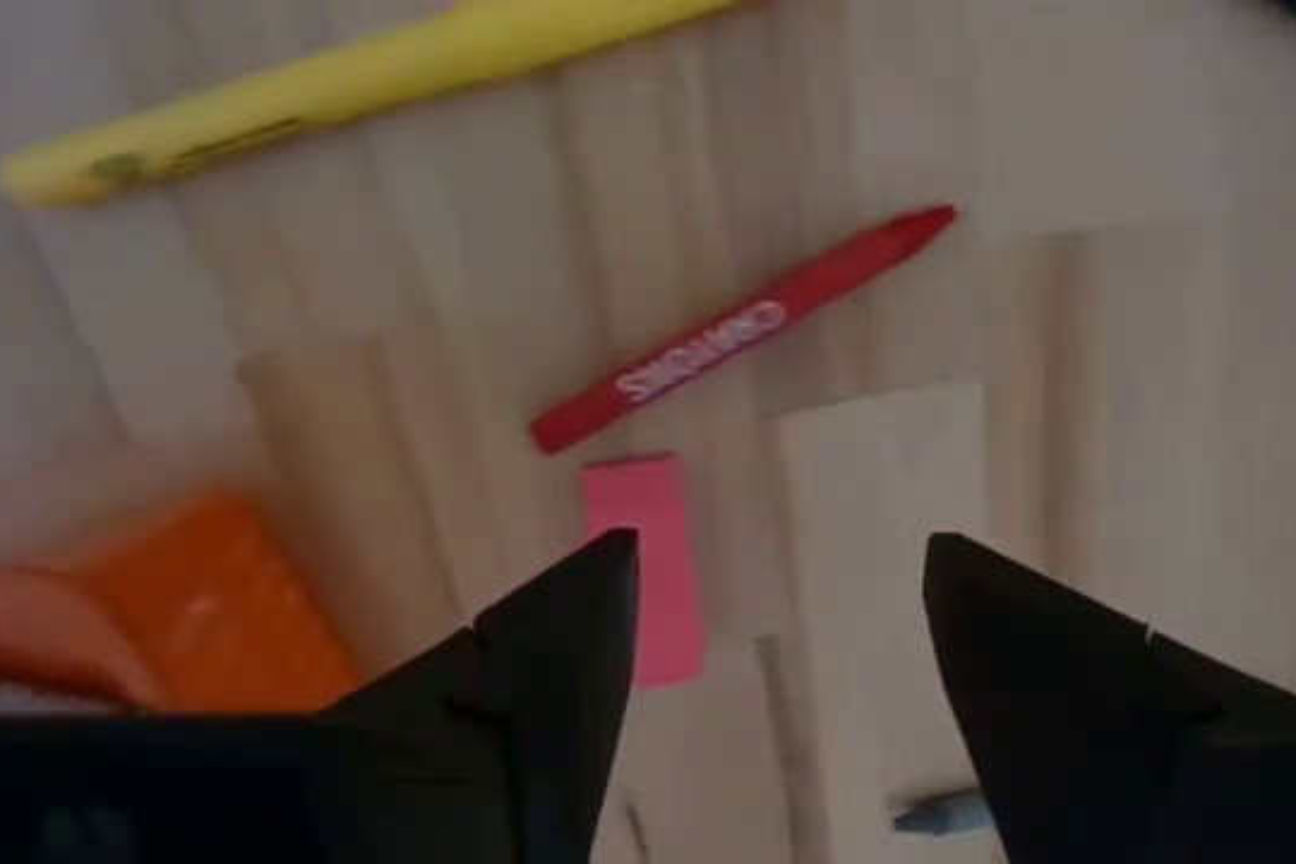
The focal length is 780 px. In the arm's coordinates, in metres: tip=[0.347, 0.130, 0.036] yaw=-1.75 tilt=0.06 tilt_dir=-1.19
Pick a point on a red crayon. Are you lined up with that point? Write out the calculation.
Red crayon: at (735, 337)
Going straight down, the gripper lands at: (765, 457)
Gap right in the image ≈ -0.007 m
Gap up in the image ≈ 0.025 m
Image right, in the arm's axes = (cos(yaw), sin(yaw)) = (cos(-1.75), sin(-1.75)) = (-0.178, -0.984)
Image up, in the arm's axes = (-sin(yaw), cos(yaw)) = (0.984, -0.178)
Move = gap right * image right + gap up * image up = -0.007 * (-0.178, -0.984) + 0.025 * (0.984, -0.178) = (0.026, 0.002) m
Target = tip + move = (0.347, 0.130) + (0.026, 0.002) = (0.373, 0.132) m
Distance to move = sqrt(0.026^2 + 0.002^2) = 0.026 m
Lined up (within 0.02 m)? 0.026 >= 0.02, so no
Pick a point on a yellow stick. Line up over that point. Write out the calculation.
Yellow stick: at (339, 85)
Going straight down, the gripper lands at: (765, 457)
Gap right in the image ≈ -0.068 m
Gap up in the image ≈ 0.067 m
Image right, in the arm's axes = (cos(yaw), sin(yaw)) = (cos(-1.75), sin(-1.75)) = (-0.178, -0.984)
Image up, in the arm's axes = (-sin(yaw), cos(yaw)) = (0.984, -0.178)
Move = gap right * image right + gap up * image up = -0.068 * (-0.178, -0.984) + 0.067 * (0.984, -0.178) = (0.078, 0.055) m
Target = tip + move = (0.347, 0.130) + (0.078, 0.055) = (0.425, 0.185) m
Distance to move = sqrt(0.078^2 + 0.055^2) = 0.095 m
Lined up before the move (within 0.02 m)? 0.095 >= 0.02, so no
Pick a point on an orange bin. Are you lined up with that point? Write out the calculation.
Orange bin: at (171, 601)
Going straight down, the gripper lands at: (765, 457)
Gap right in the image ≈ -0.099 m
Gap up in the image ≈ -0.011 m
Image right, in the arm's axes = (cos(yaw), sin(yaw)) = (cos(-1.75), sin(-1.75)) = (-0.178, -0.984)
Image up, in the arm's axes = (-sin(yaw), cos(yaw)) = (0.984, -0.178)
Move = gap right * image right + gap up * image up = -0.099 * (-0.178, -0.984) + (-0.011) * (0.984, -0.178) = (0.007, 0.099) m
Target = tip + move = (0.347, 0.130) + (0.007, 0.099) = (0.354, 0.229) m
Distance to move = sqrt(0.007^2 + 0.099^2) = 0.099 m
Lined up (within 0.02 m)? 0.099 >= 0.02, so no
